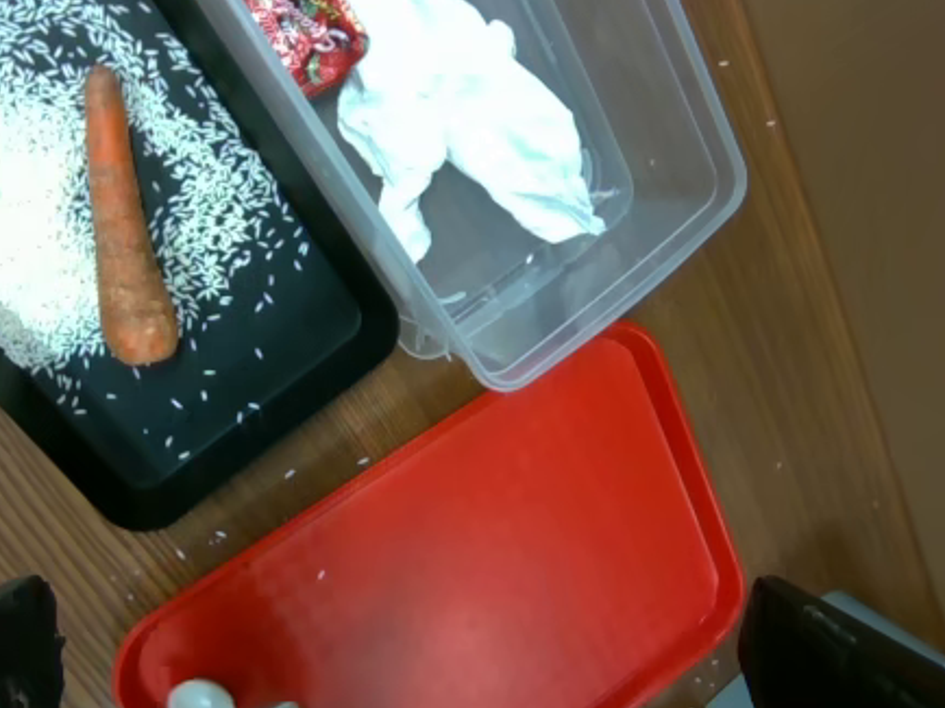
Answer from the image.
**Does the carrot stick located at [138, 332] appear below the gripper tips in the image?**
Nope.

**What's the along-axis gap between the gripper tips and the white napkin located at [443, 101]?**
~12.9 inches.

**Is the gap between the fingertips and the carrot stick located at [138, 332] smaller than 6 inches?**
Nope.

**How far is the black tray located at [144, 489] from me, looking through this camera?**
~15.6 inches.

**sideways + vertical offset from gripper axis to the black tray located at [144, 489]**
Left by 5.8 inches / down by 6.5 inches.

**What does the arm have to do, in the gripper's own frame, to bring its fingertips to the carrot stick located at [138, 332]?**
Left by 5.1 inches / down by 2.6 inches / forward by 9.6 inches.

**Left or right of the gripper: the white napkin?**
Right.

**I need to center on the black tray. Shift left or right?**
Left.

